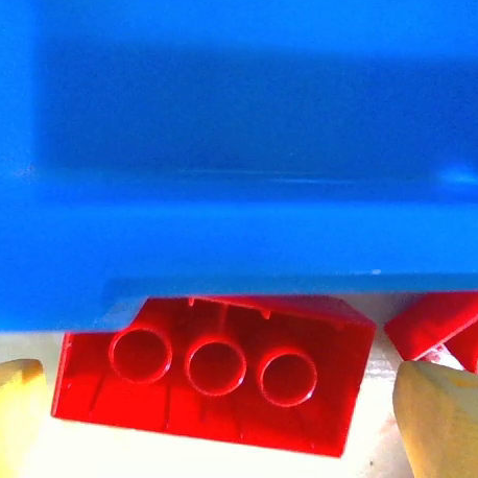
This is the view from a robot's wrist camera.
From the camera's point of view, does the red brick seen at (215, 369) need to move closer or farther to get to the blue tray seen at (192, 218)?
closer
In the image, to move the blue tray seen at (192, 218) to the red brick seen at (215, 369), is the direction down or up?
down
